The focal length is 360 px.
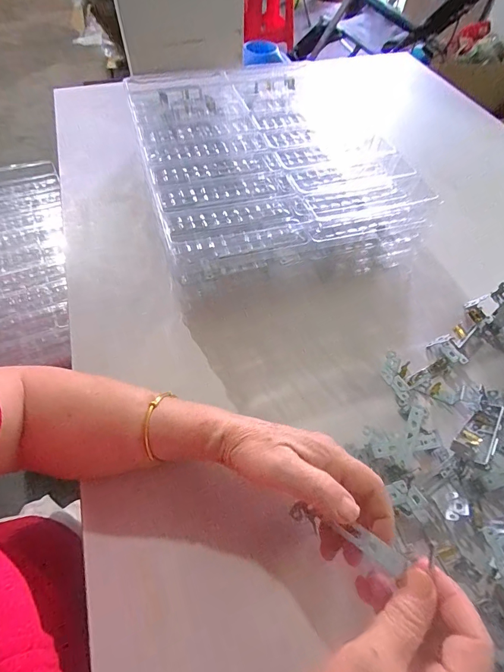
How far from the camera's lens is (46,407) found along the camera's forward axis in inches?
12.65

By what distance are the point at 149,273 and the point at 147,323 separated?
0.291 feet

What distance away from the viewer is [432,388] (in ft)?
1.367

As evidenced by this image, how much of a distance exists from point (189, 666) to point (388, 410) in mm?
297

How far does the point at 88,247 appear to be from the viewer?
551 millimetres

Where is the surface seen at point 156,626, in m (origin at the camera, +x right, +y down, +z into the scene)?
(-0.081, 0.244, 0.303)

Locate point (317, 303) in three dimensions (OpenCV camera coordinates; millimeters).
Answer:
(87, -43, 481)

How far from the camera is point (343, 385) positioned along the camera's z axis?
0.427 meters

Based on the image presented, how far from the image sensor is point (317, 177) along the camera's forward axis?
0.505 meters

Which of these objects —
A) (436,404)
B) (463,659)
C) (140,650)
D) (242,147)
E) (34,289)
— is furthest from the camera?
(34,289)

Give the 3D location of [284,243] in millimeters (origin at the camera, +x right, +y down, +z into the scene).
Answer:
(41, -114, 445)

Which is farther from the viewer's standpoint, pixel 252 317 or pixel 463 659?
pixel 252 317

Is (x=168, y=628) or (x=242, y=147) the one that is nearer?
(x=168, y=628)

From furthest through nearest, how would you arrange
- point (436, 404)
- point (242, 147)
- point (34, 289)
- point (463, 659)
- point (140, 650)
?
1. point (34, 289)
2. point (242, 147)
3. point (436, 404)
4. point (140, 650)
5. point (463, 659)

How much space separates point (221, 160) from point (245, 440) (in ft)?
1.378

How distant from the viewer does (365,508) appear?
0.273 meters

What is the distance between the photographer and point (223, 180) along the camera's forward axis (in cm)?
51.1

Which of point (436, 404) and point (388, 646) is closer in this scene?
point (388, 646)

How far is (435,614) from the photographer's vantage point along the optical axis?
225 millimetres

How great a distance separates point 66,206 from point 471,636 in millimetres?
697

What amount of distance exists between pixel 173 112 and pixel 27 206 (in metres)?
0.377

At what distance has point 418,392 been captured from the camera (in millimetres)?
419

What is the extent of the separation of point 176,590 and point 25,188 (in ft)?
2.732
